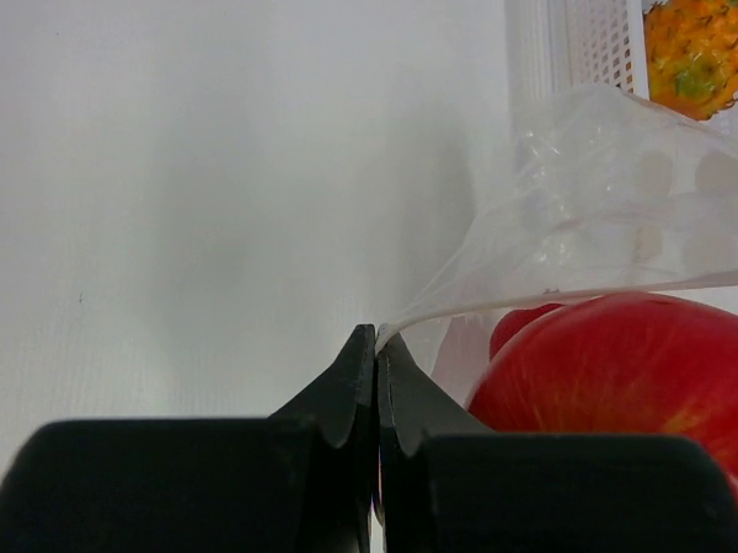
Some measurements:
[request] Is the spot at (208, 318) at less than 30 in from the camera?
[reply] yes
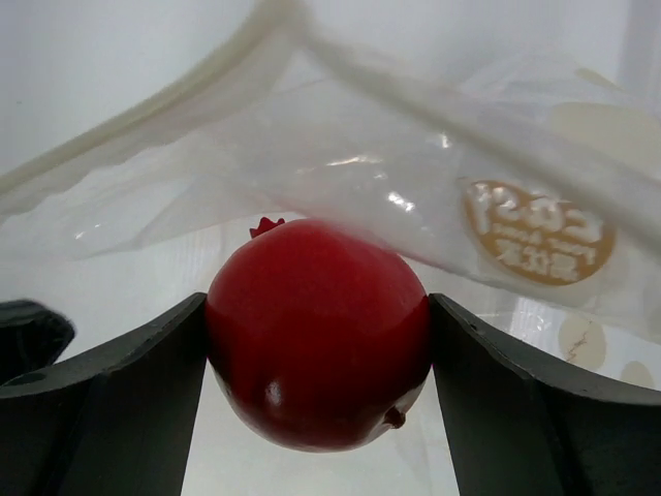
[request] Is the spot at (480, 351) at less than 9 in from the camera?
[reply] yes
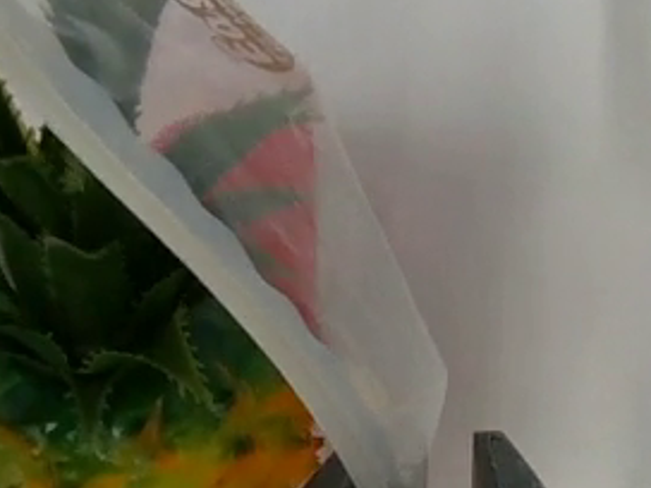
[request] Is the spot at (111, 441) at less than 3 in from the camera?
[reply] no
